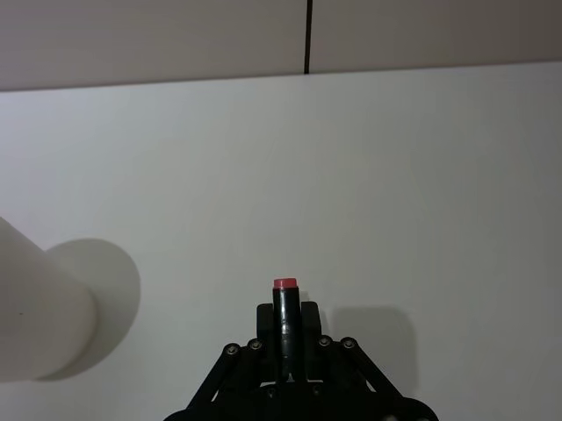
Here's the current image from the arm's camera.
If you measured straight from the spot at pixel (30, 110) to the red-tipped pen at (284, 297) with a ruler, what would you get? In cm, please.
29.0 centimetres

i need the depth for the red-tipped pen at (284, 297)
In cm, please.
14.9 centimetres

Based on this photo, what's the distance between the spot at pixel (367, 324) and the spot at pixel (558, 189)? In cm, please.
18.4 centimetres

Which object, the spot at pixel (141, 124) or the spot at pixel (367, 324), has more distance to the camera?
the spot at pixel (141, 124)

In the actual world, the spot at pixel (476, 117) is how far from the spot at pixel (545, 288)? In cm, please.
14.2 centimetres

